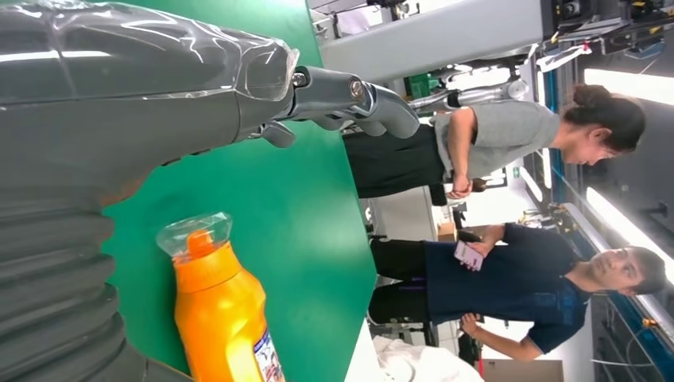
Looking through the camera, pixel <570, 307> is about one hundred forty-three centimetres away.
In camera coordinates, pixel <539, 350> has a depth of one hundred forty-nine centimetres.
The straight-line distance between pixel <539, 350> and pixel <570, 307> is twenty-four centimetres.
